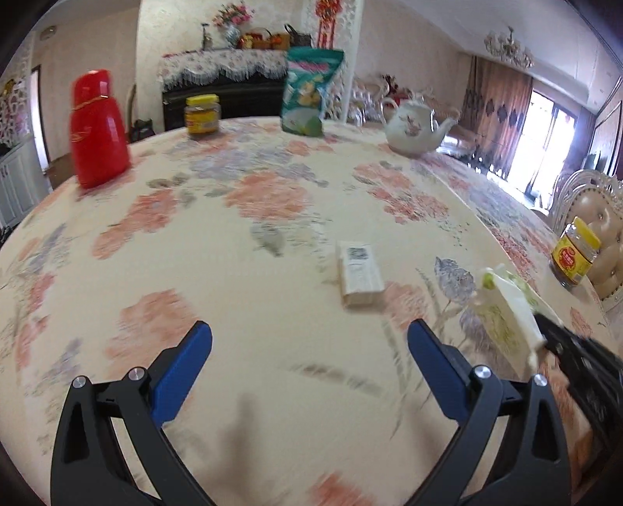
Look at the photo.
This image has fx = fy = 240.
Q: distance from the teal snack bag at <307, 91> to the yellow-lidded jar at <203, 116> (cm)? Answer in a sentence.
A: distance from the teal snack bag at <307, 91> to the yellow-lidded jar at <203, 116> is roughly 25.2 centimetres
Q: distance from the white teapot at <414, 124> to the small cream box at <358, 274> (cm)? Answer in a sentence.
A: distance from the white teapot at <414, 124> to the small cream box at <358, 274> is roughly 47.5 centimetres
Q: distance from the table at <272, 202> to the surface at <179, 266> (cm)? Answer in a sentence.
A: distance from the table at <272, 202> to the surface at <179, 266> is roughly 14.0 centimetres
